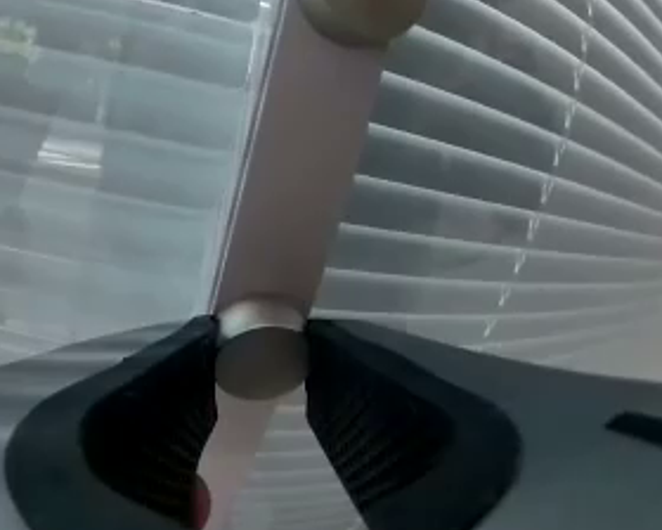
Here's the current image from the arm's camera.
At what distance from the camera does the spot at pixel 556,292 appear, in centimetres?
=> 26.0 cm.
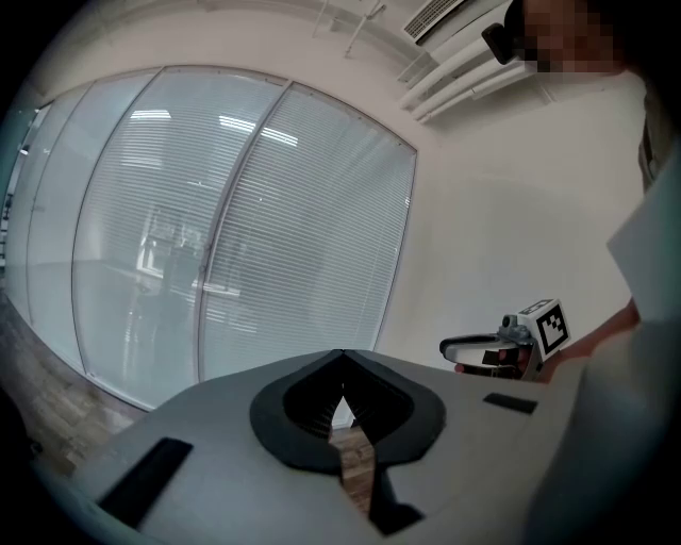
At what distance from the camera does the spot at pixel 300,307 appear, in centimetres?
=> 90.3 cm.
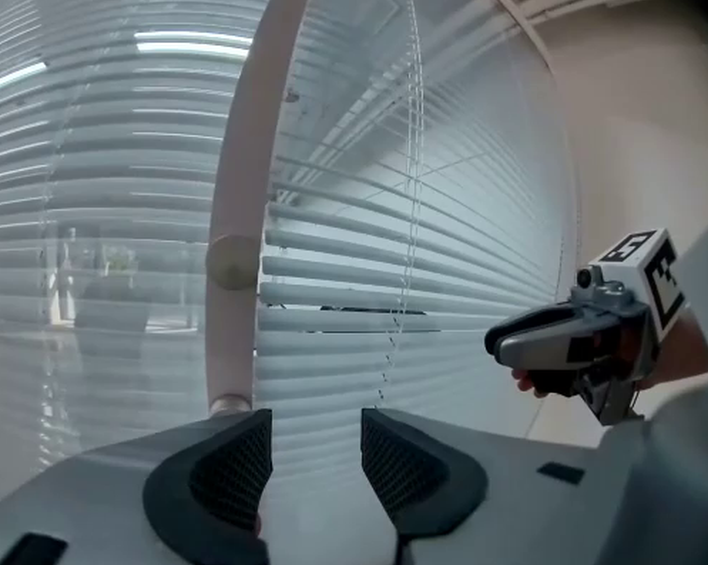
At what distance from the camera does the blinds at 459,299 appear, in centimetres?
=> 31.6 cm.
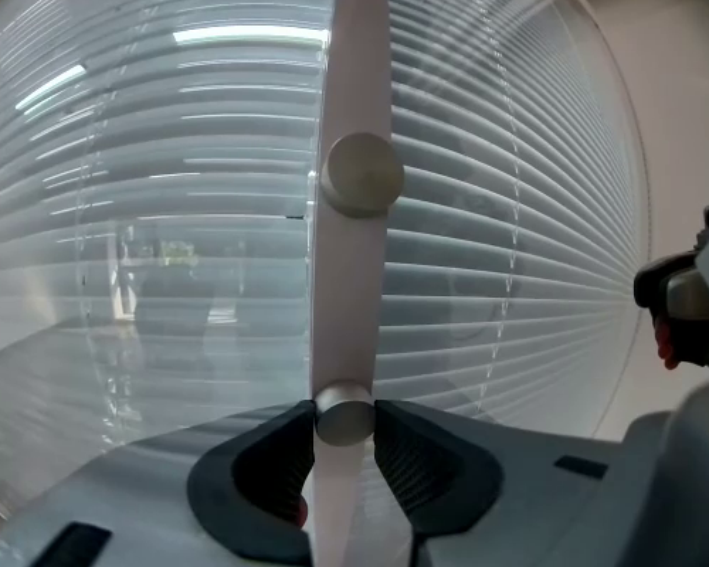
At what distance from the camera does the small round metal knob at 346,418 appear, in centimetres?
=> 9.1 cm.
